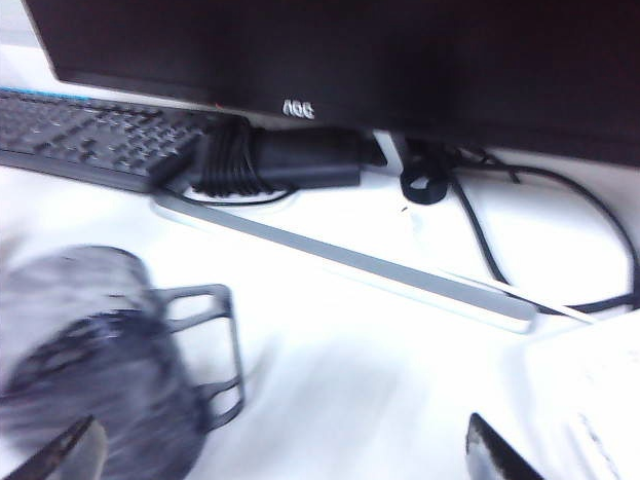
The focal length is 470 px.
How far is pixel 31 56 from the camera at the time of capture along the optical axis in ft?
1.936

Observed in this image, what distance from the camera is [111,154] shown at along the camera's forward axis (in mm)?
438

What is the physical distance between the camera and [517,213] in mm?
348

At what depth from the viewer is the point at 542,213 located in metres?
0.345

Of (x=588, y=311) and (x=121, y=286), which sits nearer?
(x=121, y=286)

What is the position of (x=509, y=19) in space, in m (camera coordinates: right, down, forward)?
(0.090, -0.105, 0.221)

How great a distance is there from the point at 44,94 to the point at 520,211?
0.578 meters

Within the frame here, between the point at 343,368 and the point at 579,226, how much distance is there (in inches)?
7.94

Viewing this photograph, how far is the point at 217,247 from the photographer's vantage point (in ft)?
1.177

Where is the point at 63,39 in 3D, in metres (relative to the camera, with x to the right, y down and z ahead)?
(-0.216, -0.169, 0.398)

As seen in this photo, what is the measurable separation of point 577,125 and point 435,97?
0.245ft

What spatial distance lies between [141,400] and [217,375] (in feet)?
0.261

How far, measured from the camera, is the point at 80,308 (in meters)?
0.178

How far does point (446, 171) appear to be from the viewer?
371 millimetres

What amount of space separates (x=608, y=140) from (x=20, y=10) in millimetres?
640

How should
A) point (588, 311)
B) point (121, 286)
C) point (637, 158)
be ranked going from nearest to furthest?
1. point (121, 286)
2. point (637, 158)
3. point (588, 311)

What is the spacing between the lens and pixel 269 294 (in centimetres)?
31.1

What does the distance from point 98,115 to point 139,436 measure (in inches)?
16.67

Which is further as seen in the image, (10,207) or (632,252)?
(10,207)

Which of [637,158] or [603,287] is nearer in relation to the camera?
[637,158]

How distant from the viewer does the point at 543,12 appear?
0.696 ft

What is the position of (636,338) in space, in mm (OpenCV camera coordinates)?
(161, 50, 235)

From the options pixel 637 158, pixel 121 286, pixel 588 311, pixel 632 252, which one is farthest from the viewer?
pixel 632 252
